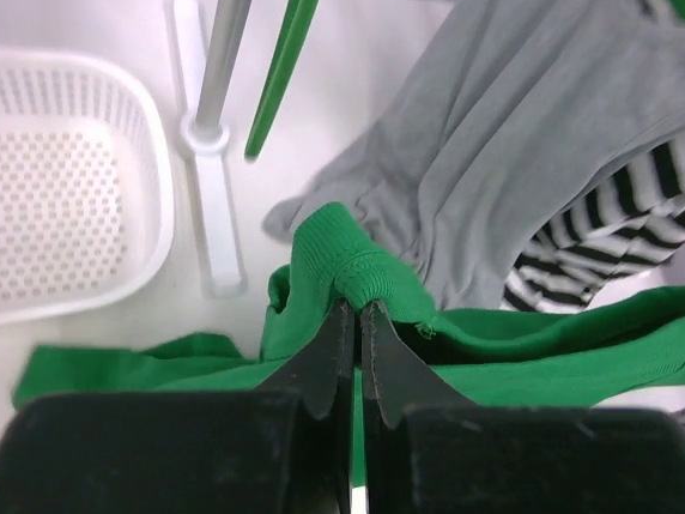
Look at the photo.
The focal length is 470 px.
Depth estimate for the basket at (156, 189), please.
(A) 11 centimetres
(B) 89 centimetres
(C) 44 centimetres
(D) 22 centimetres
C
Could you work out the distance between the post at (224, 58) and the basket at (156, 189)?
(A) 29 centimetres
(B) 61 centimetres
(C) 14 centimetres
(D) 7 centimetres
C
Depth of pixel (202, 278) from the viewer?
(A) 50 centimetres
(B) 25 centimetres
A
